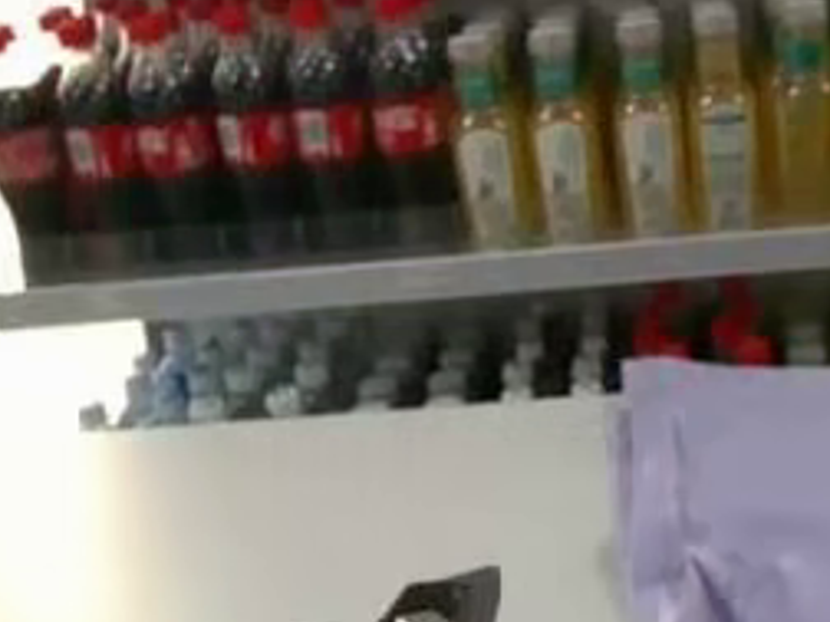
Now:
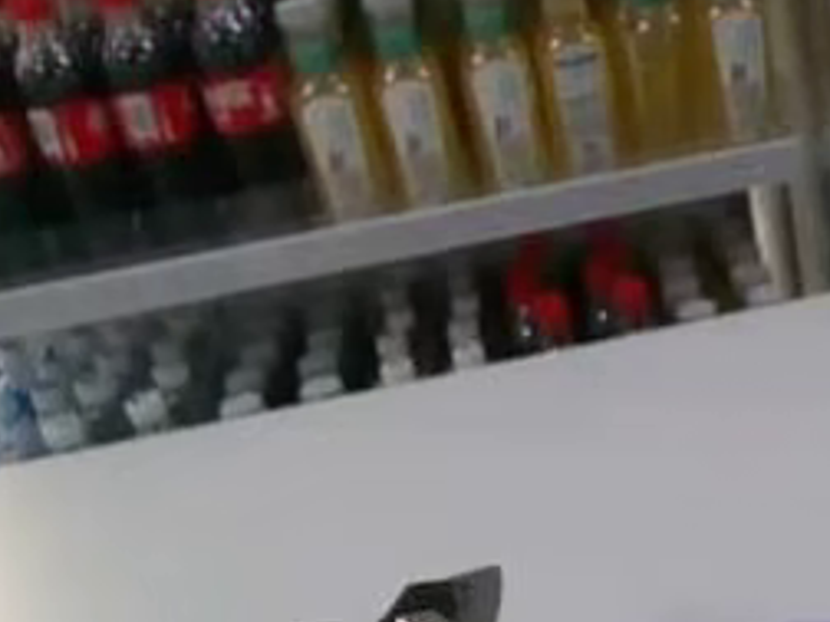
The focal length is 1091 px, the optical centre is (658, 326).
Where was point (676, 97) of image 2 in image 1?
[822, 164]
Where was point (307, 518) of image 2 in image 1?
[365, 512]
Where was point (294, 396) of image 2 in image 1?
[419, 404]
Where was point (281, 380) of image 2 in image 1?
[411, 392]
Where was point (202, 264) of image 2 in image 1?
[350, 274]
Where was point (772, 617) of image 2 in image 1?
out of view
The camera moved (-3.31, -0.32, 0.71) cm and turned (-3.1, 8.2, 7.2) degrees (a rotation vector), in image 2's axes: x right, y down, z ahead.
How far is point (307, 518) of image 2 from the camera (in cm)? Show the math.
In image 1: (365, 512)
Lens distortion: small
Without the rotation = (365, 512) rotated by (3.1, -8.2, -7.2) degrees = (217, 506)
Shift in x = 217 - 307 = -90 px
Pixels from centre = 217 - 658 = -441 px
Depth = (focal length · move right - pixels from centre · move ahead) / shift = (1091 · (-3.31) - (-441) · 0.71) / (-90) = (-3611.21 - (-313.11)) / (-90) = -3298.1 / (-90) = 36.6 cm
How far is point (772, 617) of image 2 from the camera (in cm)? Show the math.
In image 1: out of view, so can't triangulate
Depth by eye ≈ 29.2 cm
